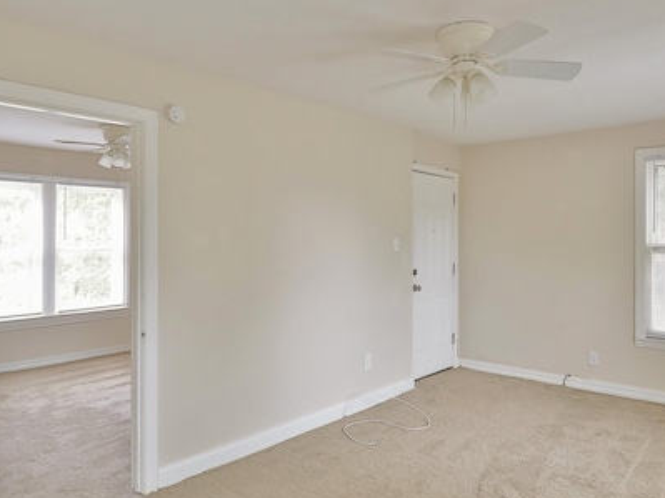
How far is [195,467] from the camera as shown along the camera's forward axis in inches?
125

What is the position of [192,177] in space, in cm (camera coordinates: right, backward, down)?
(-82, -310, -43)

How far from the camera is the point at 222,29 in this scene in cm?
247

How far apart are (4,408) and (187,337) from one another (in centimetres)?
236

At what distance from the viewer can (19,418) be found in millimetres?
4172

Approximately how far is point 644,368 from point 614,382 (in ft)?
0.94

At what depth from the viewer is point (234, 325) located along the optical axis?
11.1 ft

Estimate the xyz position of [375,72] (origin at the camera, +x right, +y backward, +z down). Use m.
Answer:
(0.26, -3.09, -1.06)

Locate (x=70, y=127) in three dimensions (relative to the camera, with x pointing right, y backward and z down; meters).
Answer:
(-2.35, -4.73, -1.10)

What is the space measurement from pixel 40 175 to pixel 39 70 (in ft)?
12.3

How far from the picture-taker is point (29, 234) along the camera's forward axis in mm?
5822

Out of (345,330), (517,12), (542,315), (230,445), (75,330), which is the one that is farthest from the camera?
(75,330)

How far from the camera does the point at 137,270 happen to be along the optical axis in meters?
2.90

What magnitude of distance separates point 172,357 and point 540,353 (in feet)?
11.9

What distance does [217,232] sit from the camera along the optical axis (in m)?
3.25

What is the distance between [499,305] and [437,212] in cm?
115

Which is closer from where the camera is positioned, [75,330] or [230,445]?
[230,445]

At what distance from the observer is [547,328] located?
5.09m

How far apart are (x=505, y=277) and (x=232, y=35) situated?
12.6 feet

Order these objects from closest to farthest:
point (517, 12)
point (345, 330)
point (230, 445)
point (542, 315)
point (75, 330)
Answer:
1. point (517, 12)
2. point (230, 445)
3. point (345, 330)
4. point (542, 315)
5. point (75, 330)

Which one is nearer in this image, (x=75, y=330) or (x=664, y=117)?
(x=664, y=117)

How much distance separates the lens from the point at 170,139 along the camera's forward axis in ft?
9.80

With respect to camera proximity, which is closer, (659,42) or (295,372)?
(659,42)
